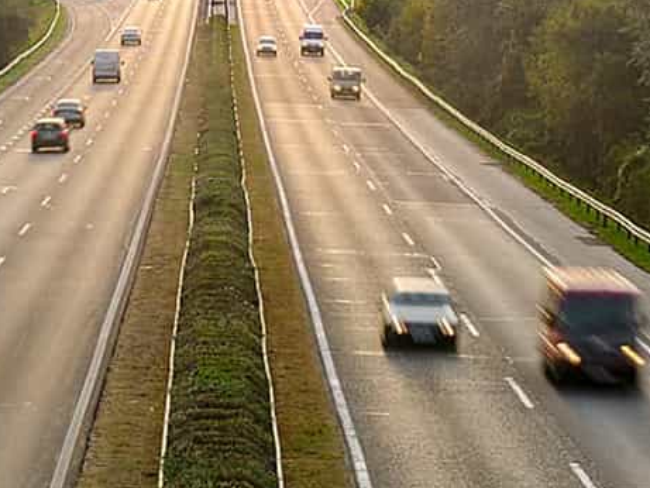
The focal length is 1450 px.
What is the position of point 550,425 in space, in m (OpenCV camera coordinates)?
(4.29, 3.45, 28.27)

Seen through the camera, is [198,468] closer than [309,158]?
Yes

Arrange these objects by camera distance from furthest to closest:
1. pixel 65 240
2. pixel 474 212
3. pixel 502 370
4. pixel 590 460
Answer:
pixel 474 212 → pixel 65 240 → pixel 502 370 → pixel 590 460

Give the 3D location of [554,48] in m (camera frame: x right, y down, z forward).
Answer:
(11.20, -9.56, 71.43)

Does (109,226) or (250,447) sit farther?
(109,226)

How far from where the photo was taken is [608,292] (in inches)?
1235

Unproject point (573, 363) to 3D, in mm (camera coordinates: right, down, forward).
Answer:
(5159, 2474, 30894)

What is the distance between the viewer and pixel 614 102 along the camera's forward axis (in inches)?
2696

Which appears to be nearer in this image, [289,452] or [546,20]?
[289,452]

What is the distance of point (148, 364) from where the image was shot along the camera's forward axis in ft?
102

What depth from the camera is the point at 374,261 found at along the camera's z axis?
144ft

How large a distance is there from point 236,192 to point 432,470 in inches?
1011

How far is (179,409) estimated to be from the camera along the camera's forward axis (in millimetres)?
25679

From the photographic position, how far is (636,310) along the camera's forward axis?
3186 centimetres

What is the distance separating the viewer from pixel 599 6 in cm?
6960

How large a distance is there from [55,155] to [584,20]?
1024 inches

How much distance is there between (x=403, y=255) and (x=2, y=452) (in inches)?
858

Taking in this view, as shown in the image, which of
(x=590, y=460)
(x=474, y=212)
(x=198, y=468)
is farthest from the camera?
(x=474, y=212)

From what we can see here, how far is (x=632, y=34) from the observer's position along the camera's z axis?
6737 centimetres

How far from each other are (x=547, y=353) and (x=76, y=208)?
78.7ft

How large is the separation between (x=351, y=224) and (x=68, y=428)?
2442 cm

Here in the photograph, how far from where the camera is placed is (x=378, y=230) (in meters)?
49.0

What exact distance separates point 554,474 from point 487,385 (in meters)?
5.85
